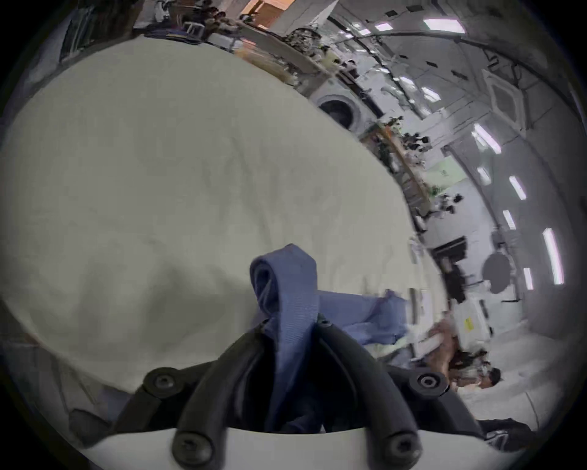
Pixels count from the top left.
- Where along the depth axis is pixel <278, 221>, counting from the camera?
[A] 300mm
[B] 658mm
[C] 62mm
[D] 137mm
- A
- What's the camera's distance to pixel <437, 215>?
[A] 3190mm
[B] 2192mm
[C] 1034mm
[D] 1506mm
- A
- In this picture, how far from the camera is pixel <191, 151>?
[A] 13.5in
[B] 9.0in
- B
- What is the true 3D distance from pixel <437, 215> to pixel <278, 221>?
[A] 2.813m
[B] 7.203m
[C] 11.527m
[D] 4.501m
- D
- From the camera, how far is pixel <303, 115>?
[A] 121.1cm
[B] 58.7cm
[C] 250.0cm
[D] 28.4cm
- B
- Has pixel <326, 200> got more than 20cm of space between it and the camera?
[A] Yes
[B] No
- A
